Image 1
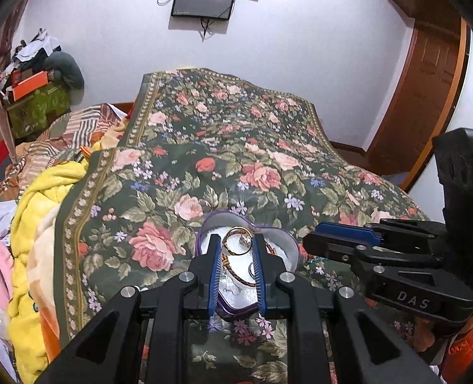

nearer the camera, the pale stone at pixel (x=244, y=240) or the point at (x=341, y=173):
the pale stone at pixel (x=244, y=240)
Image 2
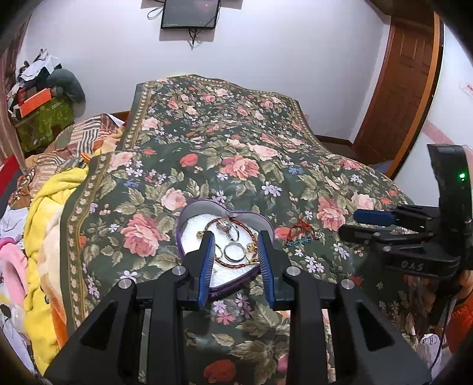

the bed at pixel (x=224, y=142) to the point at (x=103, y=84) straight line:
150.0 centimeters
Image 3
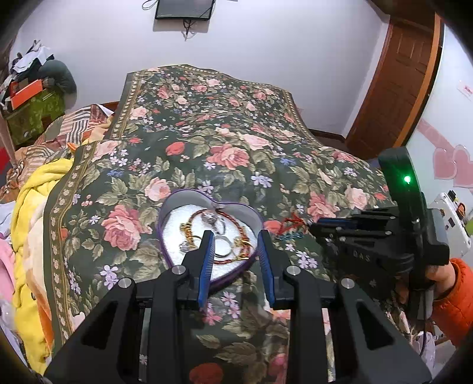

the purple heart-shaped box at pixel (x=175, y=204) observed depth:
17.8 centimeters
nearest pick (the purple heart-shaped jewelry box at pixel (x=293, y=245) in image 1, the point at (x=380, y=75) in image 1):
the purple heart-shaped jewelry box at pixel (x=293, y=245) in image 1
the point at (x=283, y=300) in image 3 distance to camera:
6.3 centimeters
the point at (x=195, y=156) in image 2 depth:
27.4 centimeters
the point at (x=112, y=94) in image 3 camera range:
108.6 centimeters
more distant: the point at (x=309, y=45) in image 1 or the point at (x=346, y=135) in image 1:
the point at (x=346, y=135) in image 1
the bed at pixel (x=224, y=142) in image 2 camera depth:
31.8 centimeters
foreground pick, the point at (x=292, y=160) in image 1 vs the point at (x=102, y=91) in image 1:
the point at (x=292, y=160) in image 1
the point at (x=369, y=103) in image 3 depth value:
150.8 centimeters
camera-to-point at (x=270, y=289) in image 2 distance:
7.0 centimeters
